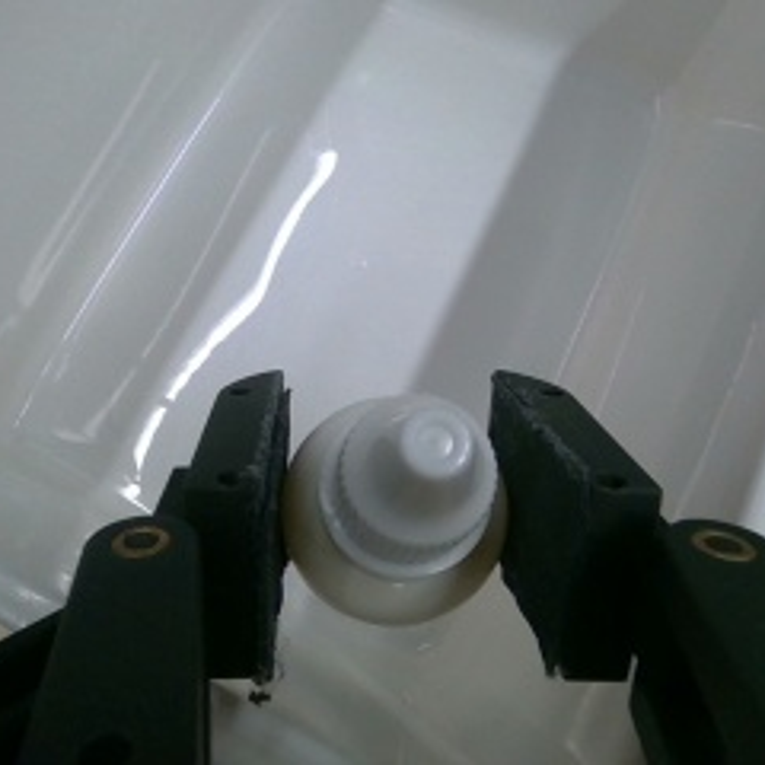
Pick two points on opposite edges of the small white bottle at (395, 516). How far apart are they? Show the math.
True size ≈ 3.0 cm
Endpoints: (395, 396), (395, 623)
Size in the image = 623 − 396 = 227 px
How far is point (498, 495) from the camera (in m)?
0.094
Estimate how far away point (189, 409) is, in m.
0.223
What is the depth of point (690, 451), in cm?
21.4
